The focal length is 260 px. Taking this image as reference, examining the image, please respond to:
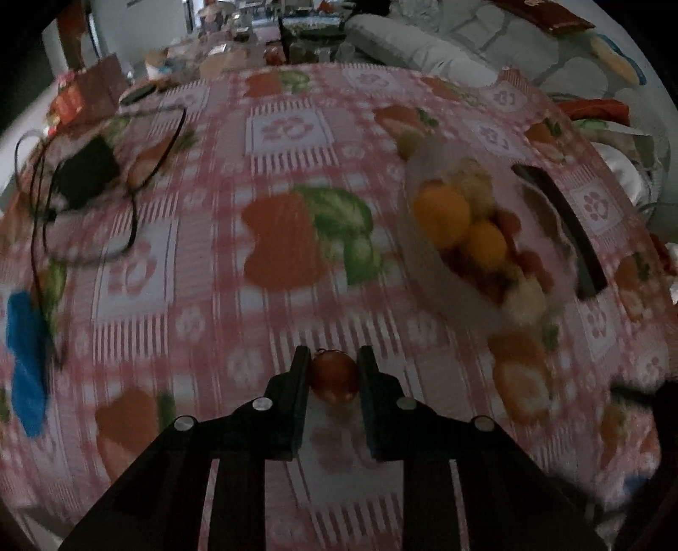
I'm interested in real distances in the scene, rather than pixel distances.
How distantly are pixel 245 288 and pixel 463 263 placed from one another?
0.12 metres

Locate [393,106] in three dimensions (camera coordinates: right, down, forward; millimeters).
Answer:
(68, -203, 232)

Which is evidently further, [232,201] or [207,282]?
[232,201]

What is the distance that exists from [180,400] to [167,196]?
14.7 centimetres

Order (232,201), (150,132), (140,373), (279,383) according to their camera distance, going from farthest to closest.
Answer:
(150,132) > (232,201) > (140,373) > (279,383)

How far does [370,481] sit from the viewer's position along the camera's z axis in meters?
0.10

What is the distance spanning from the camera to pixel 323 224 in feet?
0.52

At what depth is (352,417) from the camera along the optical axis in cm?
11.7

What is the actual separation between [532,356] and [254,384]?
173 mm

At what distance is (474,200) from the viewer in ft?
0.39

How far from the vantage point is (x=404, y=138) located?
195 mm

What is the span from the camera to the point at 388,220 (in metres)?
0.16

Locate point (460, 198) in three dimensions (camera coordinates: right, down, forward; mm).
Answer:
(63, -45, 113)

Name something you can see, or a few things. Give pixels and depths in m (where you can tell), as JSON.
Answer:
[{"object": "pink checked tablecloth", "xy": [220, 263], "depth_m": 0.143}, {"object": "small red fruit", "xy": [334, 378], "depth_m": 0.106}, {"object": "white bowl", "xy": [428, 271]}]

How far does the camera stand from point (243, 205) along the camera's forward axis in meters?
0.16

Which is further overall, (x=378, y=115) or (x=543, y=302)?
(x=378, y=115)

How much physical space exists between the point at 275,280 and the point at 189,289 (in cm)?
5.2

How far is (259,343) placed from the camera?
0.13m
